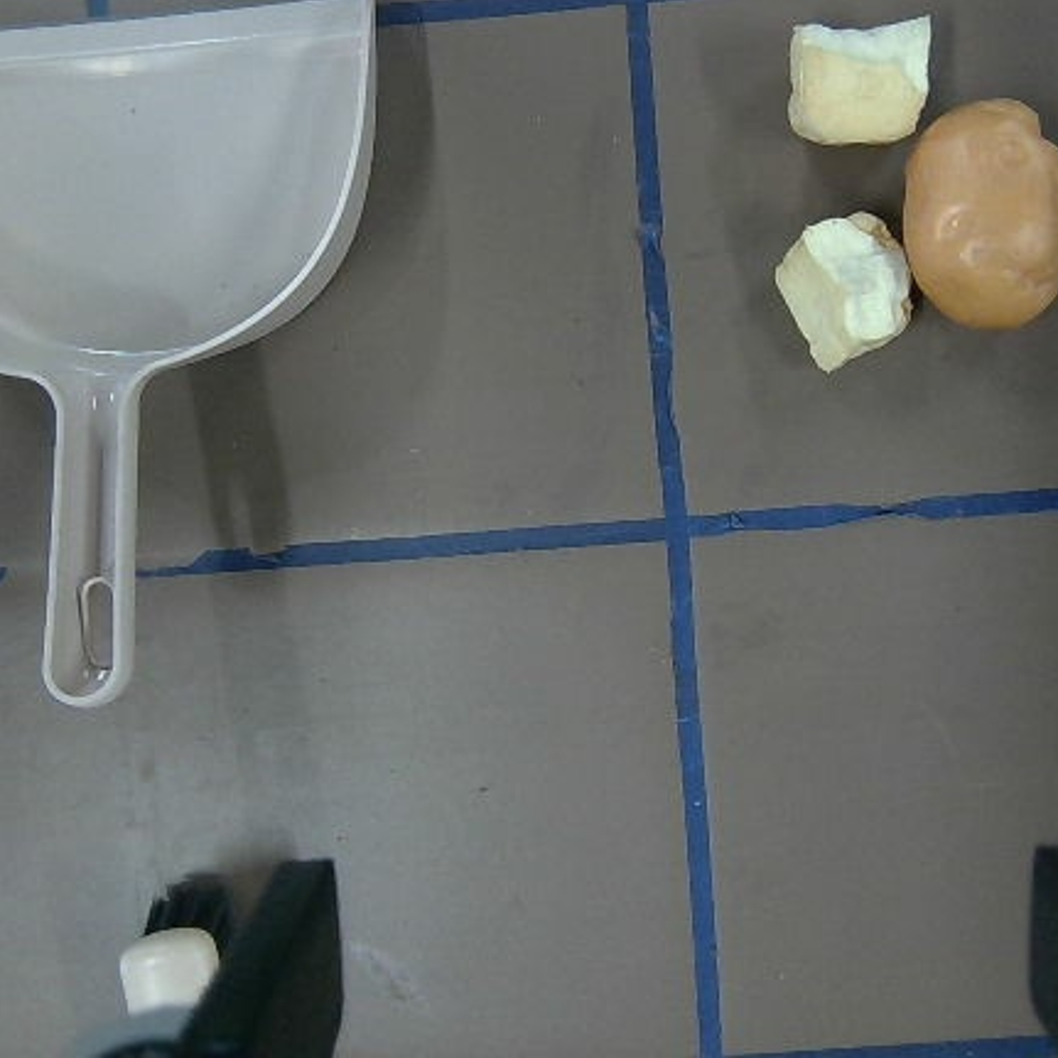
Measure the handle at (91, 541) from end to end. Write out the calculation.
Actual size ~ 13.0 cm
Opposite edges: (88, 706), (94, 377)
Apparent size = sqrt((94 - 88)**2 + (706 - 377)**2) = 329 px
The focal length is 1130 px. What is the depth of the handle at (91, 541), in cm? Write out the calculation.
Distance from the camera = focal length * actual size / apparent size = 1130 * 13.0 / 329 = 44.7 cm
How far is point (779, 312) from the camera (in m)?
0.503
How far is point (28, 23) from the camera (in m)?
0.513
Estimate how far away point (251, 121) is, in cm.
50.6
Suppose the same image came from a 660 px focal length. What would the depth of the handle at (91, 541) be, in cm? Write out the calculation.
Distance from the camera = focal length * actual size / apparent size = 660 * 13.0 / 329 = 26.1 cm
